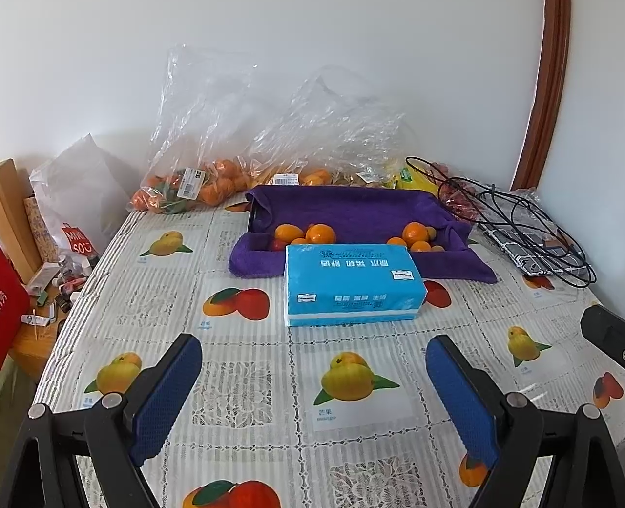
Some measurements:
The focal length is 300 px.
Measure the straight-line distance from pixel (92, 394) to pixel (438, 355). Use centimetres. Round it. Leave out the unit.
33
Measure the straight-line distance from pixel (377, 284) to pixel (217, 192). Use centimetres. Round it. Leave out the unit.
37
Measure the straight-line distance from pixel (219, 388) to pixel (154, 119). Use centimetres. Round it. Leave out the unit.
57
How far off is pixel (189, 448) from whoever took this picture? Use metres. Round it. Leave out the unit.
0.21
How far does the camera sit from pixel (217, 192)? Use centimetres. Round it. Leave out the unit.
54
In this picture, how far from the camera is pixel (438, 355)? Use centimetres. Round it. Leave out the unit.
10
